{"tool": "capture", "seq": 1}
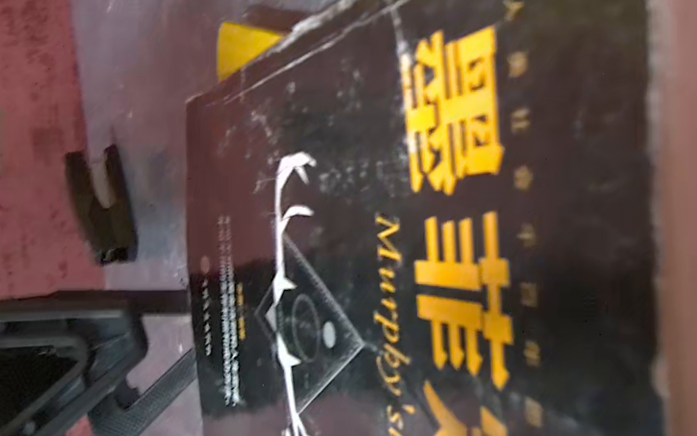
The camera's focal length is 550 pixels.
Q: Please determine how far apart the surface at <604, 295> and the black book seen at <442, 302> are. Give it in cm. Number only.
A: 3.7
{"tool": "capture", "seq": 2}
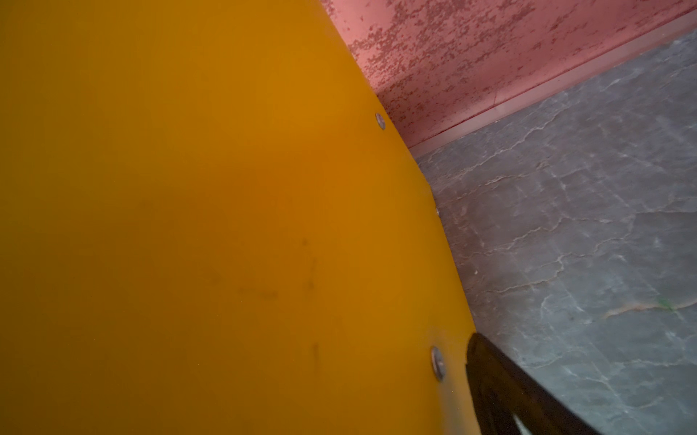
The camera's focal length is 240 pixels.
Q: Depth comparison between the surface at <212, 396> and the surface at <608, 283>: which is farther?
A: surface at <608, 283>
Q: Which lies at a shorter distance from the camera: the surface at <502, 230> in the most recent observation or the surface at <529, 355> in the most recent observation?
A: surface at <529, 355> in the most recent observation
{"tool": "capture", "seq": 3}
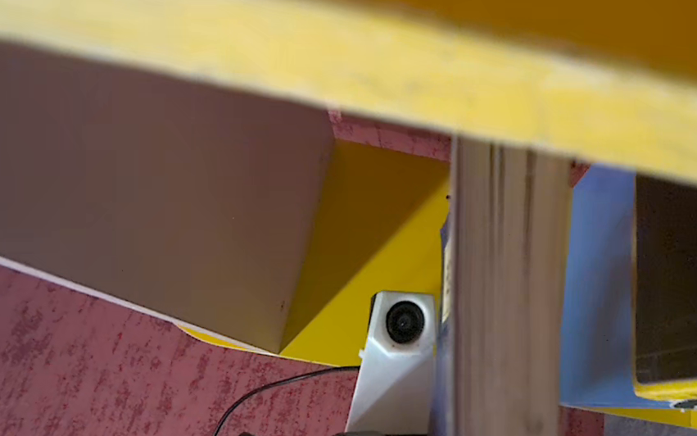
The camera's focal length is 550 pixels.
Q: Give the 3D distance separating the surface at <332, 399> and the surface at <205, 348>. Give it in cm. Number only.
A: 19.1
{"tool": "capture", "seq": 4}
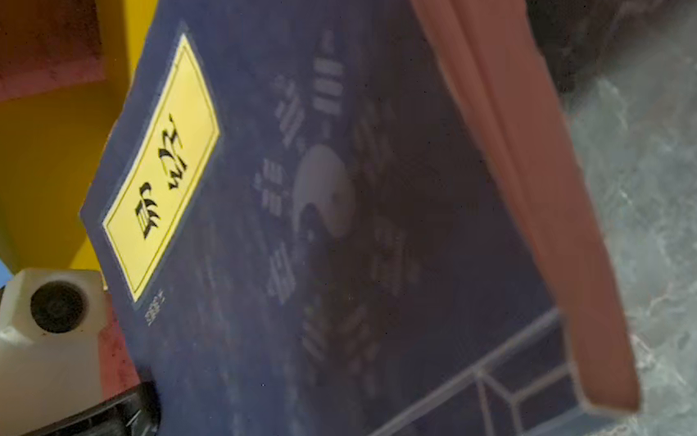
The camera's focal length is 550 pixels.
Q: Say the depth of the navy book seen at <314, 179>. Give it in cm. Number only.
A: 11.0
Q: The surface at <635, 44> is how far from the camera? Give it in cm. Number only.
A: 9.5
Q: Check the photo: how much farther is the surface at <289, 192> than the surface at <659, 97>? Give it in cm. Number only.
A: 2.4
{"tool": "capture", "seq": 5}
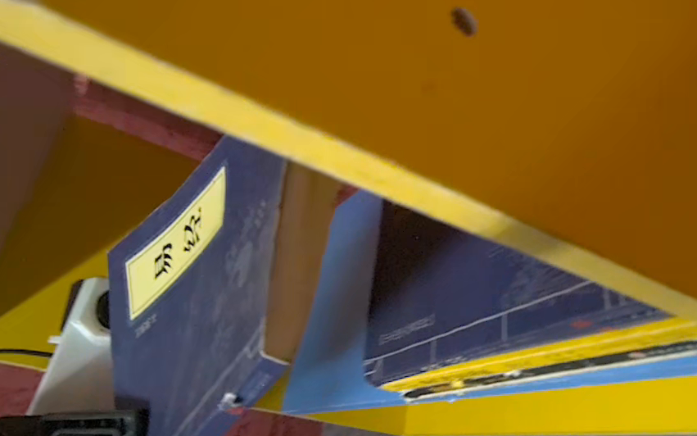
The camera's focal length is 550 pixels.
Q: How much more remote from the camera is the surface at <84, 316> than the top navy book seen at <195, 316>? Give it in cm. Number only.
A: 10.9
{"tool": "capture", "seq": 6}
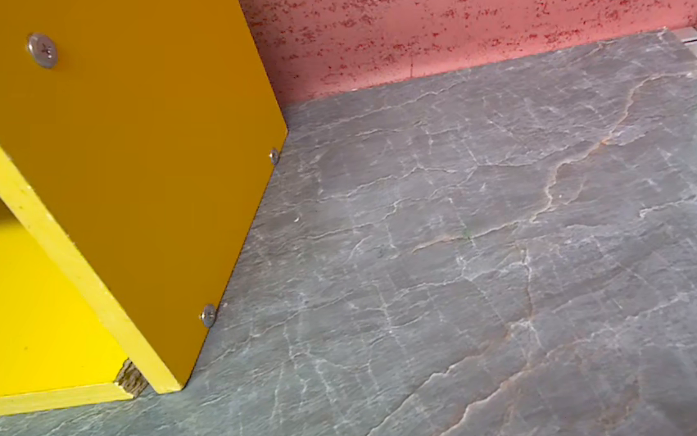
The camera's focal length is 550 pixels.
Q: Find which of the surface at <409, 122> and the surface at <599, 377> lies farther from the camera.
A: surface at <409, 122>
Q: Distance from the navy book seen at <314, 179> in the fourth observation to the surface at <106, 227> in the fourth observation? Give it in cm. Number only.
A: 13.2
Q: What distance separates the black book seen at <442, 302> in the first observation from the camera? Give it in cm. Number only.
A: 9.7
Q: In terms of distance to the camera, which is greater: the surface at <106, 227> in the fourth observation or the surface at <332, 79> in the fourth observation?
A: surface at <106, 227> in the fourth observation
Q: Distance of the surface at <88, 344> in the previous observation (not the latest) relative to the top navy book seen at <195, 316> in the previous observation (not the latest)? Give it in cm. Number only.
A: 13.1
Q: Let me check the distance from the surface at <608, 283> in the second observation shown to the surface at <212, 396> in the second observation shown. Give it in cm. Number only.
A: 24.5
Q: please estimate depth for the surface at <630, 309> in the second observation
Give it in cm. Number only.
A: 16.0
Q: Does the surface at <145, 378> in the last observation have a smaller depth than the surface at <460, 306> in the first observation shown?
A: No
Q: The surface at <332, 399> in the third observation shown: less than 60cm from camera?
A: No
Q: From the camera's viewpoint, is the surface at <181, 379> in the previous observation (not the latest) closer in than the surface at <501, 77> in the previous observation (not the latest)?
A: No
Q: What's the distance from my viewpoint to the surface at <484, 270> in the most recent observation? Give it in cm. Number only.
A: 27.3
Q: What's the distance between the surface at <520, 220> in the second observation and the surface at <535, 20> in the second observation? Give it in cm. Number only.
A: 17.0
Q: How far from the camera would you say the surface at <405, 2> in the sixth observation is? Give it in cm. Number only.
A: 43.9
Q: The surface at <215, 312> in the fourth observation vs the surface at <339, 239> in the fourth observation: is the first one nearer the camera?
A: No
